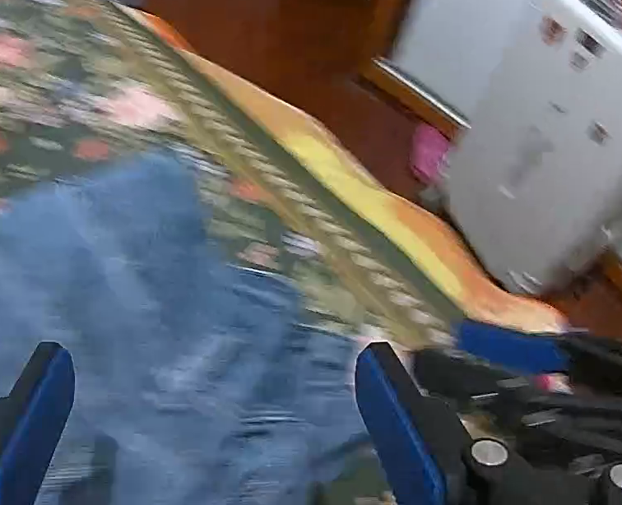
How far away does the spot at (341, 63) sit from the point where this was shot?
About 63.0 inches from the camera.

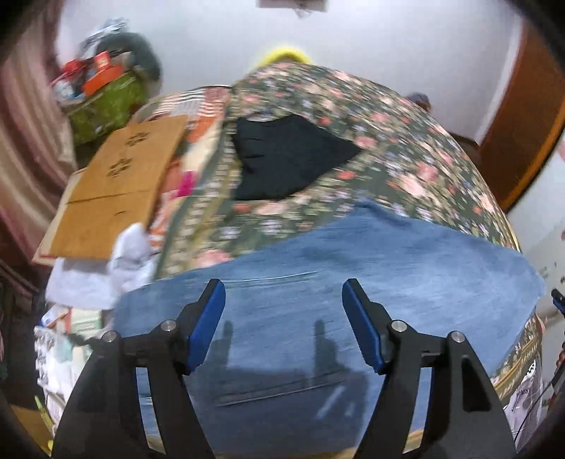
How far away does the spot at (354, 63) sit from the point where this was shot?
About 44.4 inches from the camera.

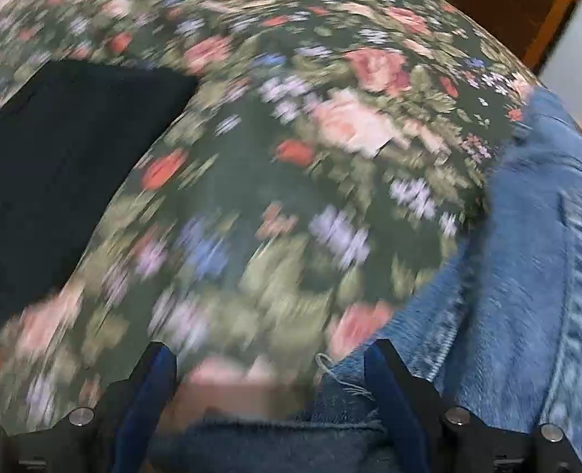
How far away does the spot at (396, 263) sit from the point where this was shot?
About 6.2 inches from the camera.

